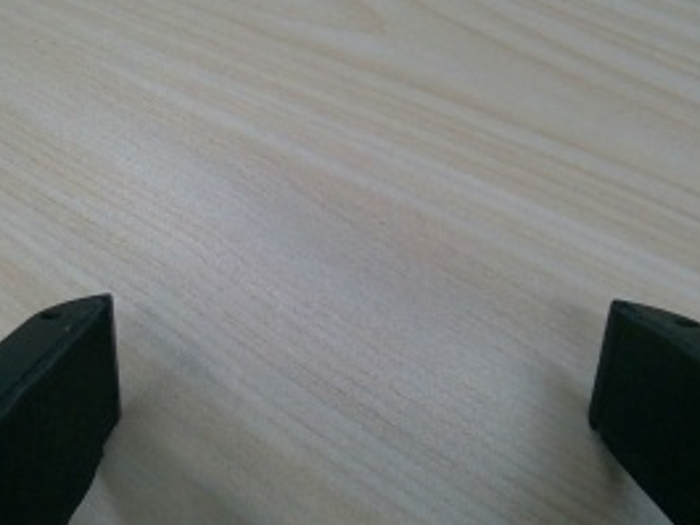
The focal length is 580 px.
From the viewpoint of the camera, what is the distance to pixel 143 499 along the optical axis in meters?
0.090

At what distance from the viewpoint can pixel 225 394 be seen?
101 millimetres

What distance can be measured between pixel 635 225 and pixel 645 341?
55mm

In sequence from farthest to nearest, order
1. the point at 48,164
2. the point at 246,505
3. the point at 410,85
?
the point at 410,85
the point at 48,164
the point at 246,505

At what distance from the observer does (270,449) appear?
0.317ft

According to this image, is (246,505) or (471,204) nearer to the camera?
(246,505)

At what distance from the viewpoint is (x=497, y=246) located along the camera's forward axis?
0.122 meters

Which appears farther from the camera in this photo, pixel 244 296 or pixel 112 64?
pixel 112 64

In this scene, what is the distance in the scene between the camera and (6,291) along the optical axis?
10.7 centimetres

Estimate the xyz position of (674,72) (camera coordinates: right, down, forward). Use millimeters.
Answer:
(81, -48, 153)

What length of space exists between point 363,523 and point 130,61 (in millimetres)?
120

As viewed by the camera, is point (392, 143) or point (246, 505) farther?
point (392, 143)

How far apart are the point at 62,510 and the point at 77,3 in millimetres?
138

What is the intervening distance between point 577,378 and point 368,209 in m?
0.052

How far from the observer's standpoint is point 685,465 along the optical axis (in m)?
0.072

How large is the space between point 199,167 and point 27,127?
0.141 ft

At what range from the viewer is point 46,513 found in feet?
0.199

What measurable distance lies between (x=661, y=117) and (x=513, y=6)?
4.9 cm

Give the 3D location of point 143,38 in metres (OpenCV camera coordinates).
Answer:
(-0.053, -0.058, 0.146)

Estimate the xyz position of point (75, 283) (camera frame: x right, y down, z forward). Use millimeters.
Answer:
(-54, 4, 109)

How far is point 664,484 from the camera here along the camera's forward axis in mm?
76

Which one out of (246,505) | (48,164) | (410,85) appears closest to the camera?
(246,505)

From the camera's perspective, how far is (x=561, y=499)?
0.097 m
